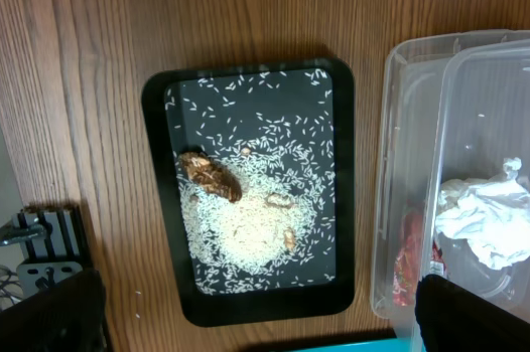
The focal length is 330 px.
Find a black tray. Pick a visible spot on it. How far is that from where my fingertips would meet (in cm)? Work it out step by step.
Where the fingertips would meet: pixel (259, 287), depth ~ 9.5 cm
Black tray: pixel (324, 297), depth ~ 39.5 cm
Forward = object depth - fingertip depth = 39.5 - 9.5 = 30.0 cm
Right of the fingertips ~ 7.6 cm
Down from the fingertips ~ 11.8 cm
Total distance = sqrt(forward**2 + right**2 + down**2) = sqrt(30.0**2 + 7.6**2 + 11.8**2) = 33.1 cm
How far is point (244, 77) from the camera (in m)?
0.313
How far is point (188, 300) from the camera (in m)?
0.386
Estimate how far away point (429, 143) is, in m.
0.280
